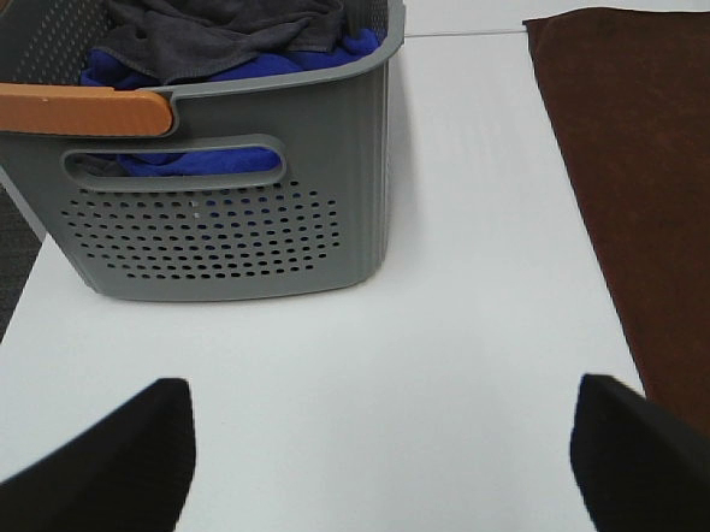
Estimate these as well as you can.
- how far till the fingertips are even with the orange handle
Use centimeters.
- about 20.2cm
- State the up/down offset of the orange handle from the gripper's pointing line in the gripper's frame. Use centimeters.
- 3.8cm up
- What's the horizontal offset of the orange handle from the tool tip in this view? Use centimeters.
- 14.3cm left
